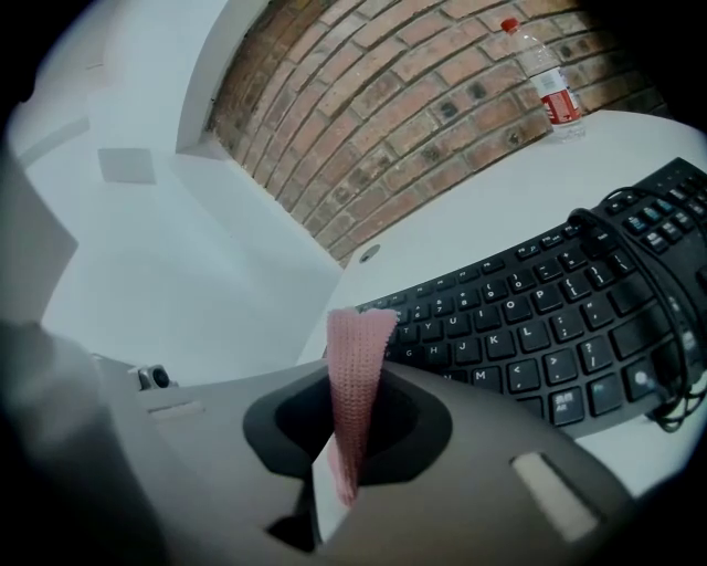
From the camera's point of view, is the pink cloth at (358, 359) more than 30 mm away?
Yes
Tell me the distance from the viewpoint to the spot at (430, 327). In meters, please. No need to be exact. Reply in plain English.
The spot at (430, 327) sits 0.12 m from the camera.
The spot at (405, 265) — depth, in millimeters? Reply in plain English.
The depth of the spot at (405, 265) is 259 mm.
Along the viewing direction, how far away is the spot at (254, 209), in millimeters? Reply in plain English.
Seen from the camera, the spot at (254, 209) lies at a depth of 455 mm.
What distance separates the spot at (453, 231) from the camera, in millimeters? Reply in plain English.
The spot at (453, 231) is at a depth of 225 mm.
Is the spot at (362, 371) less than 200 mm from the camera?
Yes
